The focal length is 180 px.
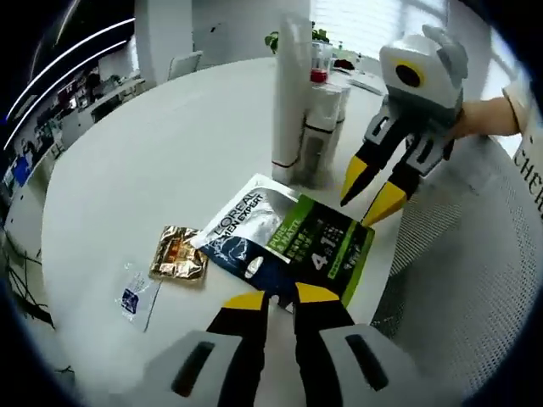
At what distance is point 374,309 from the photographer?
128 millimetres

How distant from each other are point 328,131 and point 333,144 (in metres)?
0.036

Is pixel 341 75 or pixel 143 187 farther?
pixel 341 75

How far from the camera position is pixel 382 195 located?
130mm

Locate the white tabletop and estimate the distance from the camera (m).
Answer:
(144, 161), 0.249 m

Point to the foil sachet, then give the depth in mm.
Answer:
(179,253), 157 mm

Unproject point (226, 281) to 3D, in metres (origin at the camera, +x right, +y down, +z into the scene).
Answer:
(-0.044, 0.070, 0.146)

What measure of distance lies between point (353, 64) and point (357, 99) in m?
1.187

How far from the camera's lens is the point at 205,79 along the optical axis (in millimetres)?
619

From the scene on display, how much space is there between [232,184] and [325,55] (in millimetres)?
187

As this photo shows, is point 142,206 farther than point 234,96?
No

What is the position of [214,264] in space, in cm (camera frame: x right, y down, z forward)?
(-5.8, 5.7, 15.5)

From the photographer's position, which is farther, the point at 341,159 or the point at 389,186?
the point at 341,159

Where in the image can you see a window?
(373, 21)

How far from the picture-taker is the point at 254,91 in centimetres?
44.8

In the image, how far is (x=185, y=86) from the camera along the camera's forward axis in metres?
0.571

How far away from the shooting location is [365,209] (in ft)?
0.656

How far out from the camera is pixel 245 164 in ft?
0.782

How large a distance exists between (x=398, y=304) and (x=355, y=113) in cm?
43.2

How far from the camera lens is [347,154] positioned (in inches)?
10.47
